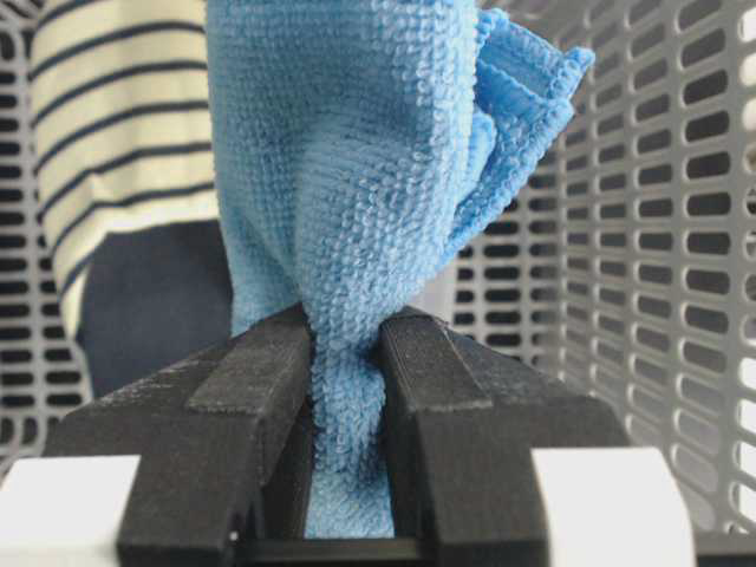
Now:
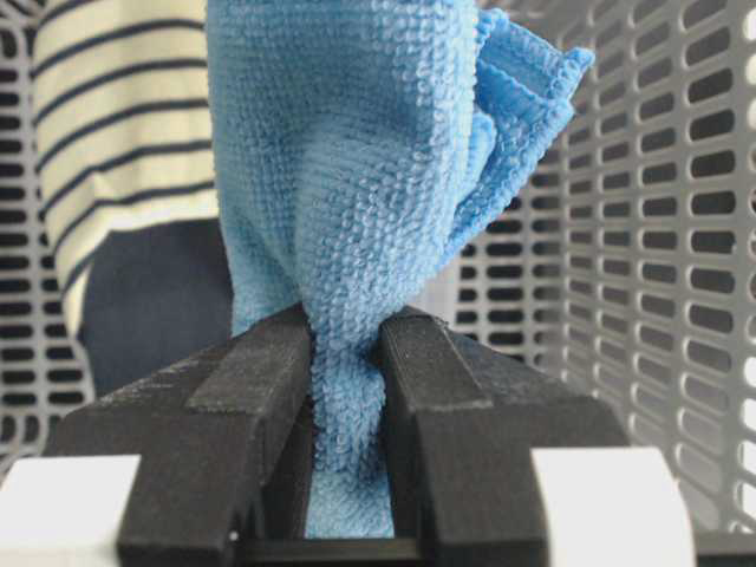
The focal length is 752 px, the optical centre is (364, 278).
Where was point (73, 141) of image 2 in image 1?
[72, 142]
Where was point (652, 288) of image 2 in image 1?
[648, 289]
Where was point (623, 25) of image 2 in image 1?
[619, 26]
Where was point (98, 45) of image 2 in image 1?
[96, 47]
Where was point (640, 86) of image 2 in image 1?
[636, 88]
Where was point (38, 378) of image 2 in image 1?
[36, 380]
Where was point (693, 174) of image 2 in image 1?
[689, 175]
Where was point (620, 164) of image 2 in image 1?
[617, 166]
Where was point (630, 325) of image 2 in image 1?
[626, 326]
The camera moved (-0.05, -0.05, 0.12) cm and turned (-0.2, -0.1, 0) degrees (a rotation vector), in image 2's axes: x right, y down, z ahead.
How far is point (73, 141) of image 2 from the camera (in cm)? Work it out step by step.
In image 1: (72, 142)
Lens distortion: small
With the camera's turn undone = (72, 142) rotated by (0.2, 0.1, 0) degrees = (73, 139)
Shift in y = 139 - 141 = -2 px, too small to triangulate
Depth by eye ~ 31.4 cm
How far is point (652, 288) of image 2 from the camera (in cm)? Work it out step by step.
In image 1: (648, 289)
Lens distortion: small
With the camera's turn undone = (648, 289) rotated by (0.2, 0.1, 0) degrees = (649, 286)
Shift in x = 649 - 652 = -3 px, too small to triangulate
Depth by eye ~ 35.3 cm
